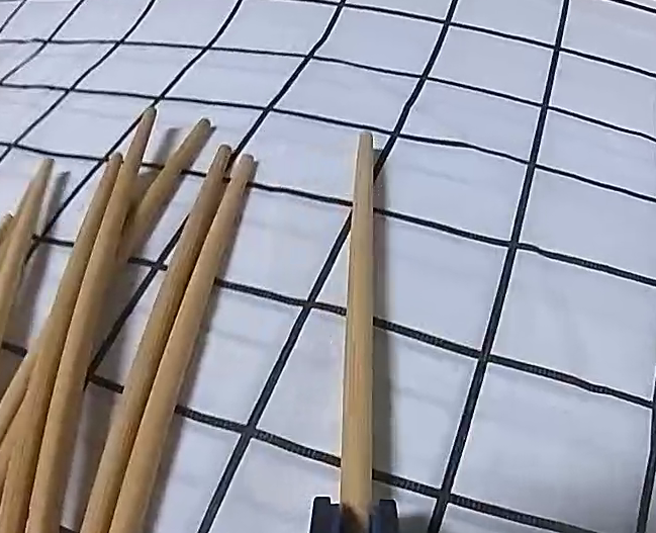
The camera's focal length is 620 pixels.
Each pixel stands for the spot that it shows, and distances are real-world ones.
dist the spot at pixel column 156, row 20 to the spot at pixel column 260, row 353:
19.6 cm
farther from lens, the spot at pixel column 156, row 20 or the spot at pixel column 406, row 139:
The spot at pixel column 156, row 20
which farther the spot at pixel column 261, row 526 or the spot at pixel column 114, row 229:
The spot at pixel column 114, row 229
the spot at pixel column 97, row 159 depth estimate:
21.0 cm
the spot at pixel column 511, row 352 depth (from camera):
15.0 cm
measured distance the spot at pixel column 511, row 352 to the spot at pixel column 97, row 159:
15.4 cm
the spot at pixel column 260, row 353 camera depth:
15.3 cm
